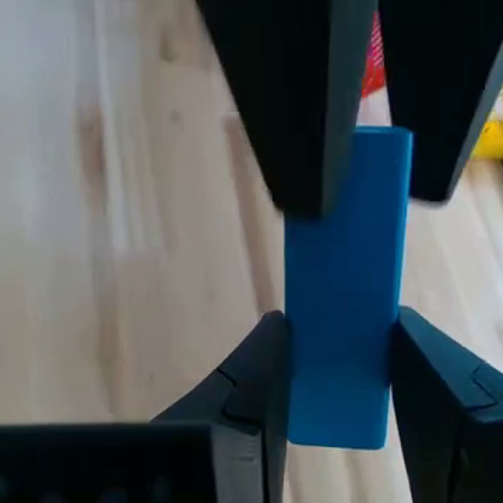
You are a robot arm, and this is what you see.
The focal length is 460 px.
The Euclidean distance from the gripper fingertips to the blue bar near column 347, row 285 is 2.0 cm.
